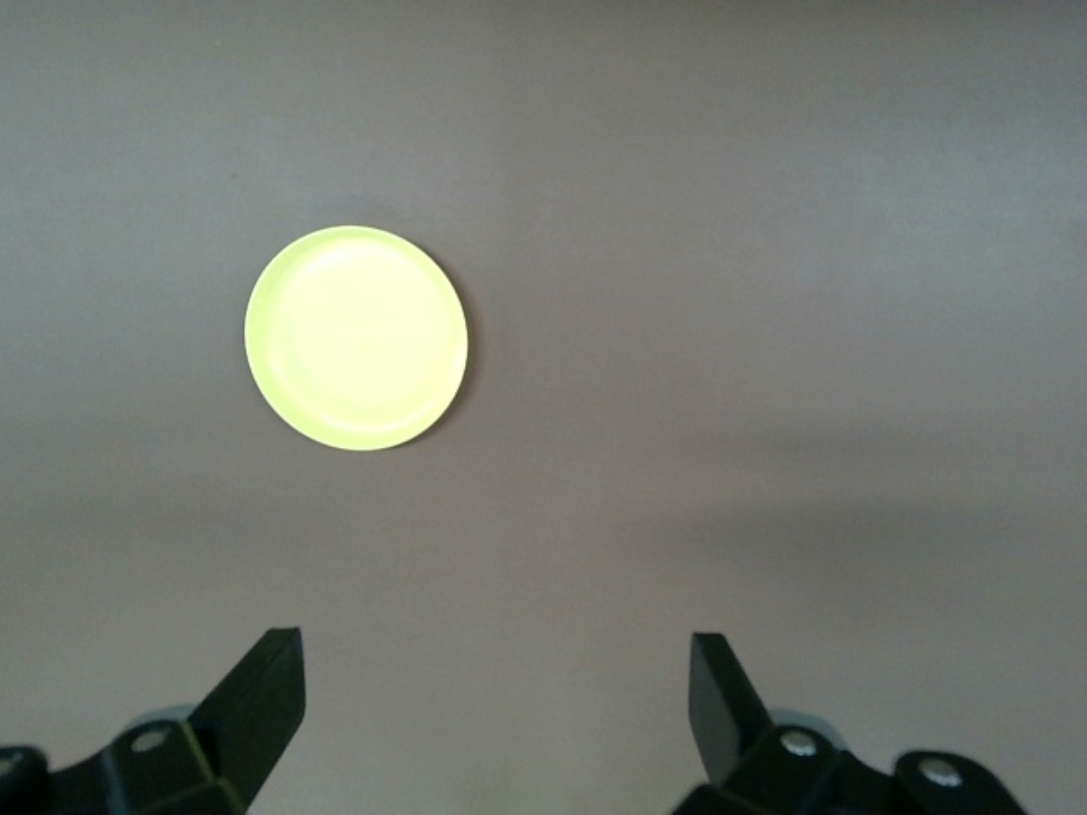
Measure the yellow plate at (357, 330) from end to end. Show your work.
Physical size ≈ 18.4 cm
Opposite edges: (356, 226), (356, 449)
Apparent size = 449 - 226 = 223 px
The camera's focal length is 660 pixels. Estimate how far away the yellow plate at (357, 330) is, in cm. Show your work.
Depth = focal length × physical size / apparent size = 660 × 18.4 / 223 = 54.5 cm
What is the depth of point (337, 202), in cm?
53.9
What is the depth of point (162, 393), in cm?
56.7
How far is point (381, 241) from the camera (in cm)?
53.7
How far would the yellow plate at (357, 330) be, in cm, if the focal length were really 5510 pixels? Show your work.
Depth = focal length × physical size / apparent size = 5510 × 18.4 / 223 = 454.6 cm
